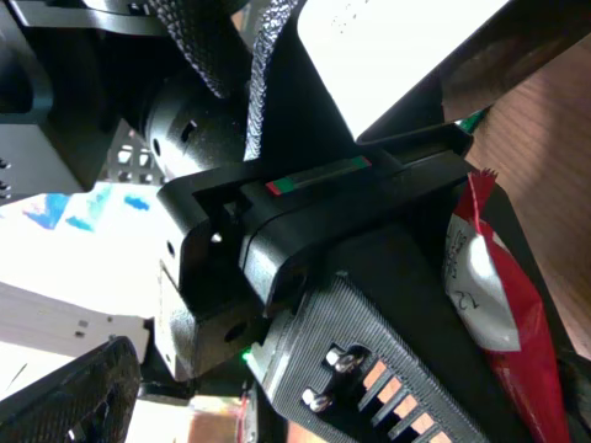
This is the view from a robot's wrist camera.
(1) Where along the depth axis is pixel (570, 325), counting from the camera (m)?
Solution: 0.123 meters
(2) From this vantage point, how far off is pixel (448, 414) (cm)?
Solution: 6.8 centimeters
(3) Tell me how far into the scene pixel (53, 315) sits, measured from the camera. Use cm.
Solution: 39.8 centimeters
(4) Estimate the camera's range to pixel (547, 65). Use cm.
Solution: 14.9 centimeters
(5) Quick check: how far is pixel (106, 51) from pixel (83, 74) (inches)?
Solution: 0.4 inches
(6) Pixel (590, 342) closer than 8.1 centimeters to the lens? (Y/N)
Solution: N
